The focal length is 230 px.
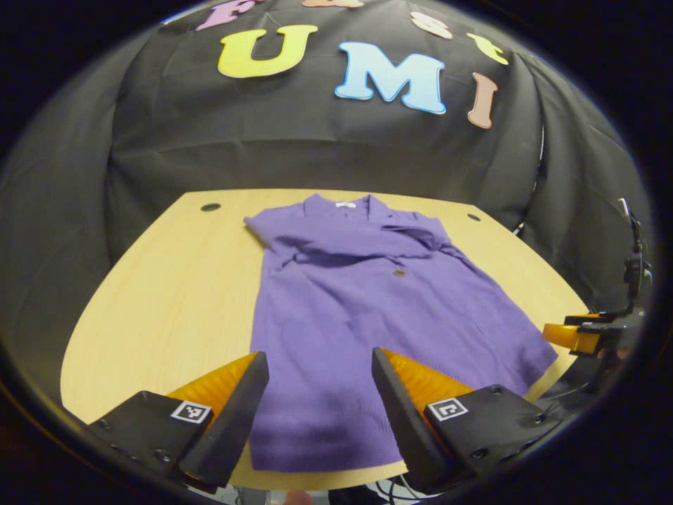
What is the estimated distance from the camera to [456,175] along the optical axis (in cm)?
75.0

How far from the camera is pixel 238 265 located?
350 millimetres

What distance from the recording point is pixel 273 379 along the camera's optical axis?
7.58 inches

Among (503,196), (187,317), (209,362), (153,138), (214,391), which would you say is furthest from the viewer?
(503,196)

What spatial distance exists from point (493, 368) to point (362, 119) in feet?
2.558

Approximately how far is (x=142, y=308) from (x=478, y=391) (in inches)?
15.26

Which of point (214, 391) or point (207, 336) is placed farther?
point (207, 336)

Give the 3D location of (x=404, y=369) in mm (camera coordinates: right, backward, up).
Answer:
(41, -109, -76)

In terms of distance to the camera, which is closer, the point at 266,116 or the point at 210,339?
the point at 210,339

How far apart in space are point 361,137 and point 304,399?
76.4cm

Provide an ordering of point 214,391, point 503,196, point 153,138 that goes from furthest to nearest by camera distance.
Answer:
point 503,196 > point 153,138 > point 214,391

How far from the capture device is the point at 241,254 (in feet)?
1.240

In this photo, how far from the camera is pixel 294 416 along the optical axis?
0.158m

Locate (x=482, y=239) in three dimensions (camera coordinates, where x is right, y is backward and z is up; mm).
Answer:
(428, -554, 45)

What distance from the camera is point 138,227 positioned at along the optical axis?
0.720 metres

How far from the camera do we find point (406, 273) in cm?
35.6

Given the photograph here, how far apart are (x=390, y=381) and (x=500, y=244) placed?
0.657m

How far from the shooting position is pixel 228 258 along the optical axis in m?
0.363

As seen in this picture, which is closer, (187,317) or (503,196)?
(187,317)

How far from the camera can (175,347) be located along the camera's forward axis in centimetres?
19.7

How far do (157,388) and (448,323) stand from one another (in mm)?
384

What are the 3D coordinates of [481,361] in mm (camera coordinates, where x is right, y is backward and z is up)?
(197, -218, -161)
